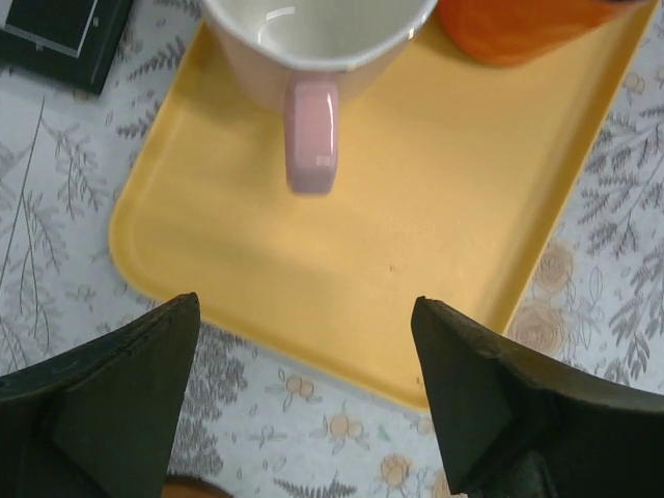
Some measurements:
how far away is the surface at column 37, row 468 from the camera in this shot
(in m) 0.060m
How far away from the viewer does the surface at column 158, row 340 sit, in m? 0.107m
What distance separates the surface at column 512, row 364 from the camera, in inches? 3.5in
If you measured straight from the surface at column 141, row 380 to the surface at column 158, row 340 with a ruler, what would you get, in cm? 1.2cm
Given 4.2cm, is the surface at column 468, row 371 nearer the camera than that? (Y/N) N
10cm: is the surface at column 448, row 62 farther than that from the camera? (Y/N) Y
